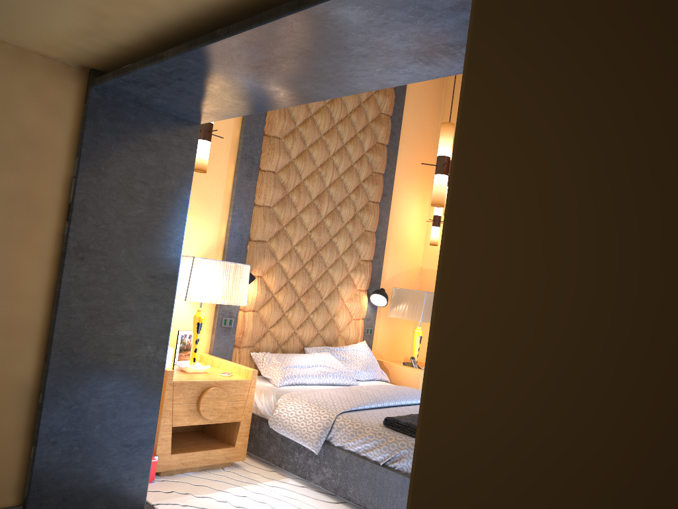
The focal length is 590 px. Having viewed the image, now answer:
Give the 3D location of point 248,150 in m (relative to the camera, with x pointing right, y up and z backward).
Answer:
(-0.73, 0.94, -4.75)

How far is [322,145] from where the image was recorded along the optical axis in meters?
5.25

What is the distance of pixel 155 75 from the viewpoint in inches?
94.1

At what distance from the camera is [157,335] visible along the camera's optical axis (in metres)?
3.01

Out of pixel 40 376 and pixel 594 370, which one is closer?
pixel 594 370

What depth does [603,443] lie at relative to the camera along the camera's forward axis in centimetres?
41

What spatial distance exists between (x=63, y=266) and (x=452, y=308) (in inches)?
99.7

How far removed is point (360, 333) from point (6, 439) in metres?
3.60

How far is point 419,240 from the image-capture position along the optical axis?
6492 millimetres

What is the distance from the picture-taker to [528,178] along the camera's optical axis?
18.9 inches

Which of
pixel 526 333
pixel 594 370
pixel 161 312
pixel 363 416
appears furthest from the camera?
pixel 363 416

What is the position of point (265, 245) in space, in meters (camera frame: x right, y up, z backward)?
(-0.61, 0.18, -4.90)

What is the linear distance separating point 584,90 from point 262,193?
14.7 ft

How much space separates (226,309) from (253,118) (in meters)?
1.56

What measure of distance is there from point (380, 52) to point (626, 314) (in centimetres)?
161

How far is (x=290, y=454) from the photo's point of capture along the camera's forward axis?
4048 mm

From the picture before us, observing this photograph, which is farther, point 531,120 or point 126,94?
point 126,94

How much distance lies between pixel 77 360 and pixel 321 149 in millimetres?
3105

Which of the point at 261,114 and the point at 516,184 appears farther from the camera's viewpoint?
the point at 261,114

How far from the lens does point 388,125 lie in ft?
19.2

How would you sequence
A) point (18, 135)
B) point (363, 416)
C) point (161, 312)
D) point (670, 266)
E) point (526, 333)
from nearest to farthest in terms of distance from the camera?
point (670, 266) < point (526, 333) < point (18, 135) < point (161, 312) < point (363, 416)

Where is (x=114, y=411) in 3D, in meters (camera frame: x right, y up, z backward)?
(-1.10, -0.71, -2.87)

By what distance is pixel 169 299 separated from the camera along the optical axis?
9.97 ft
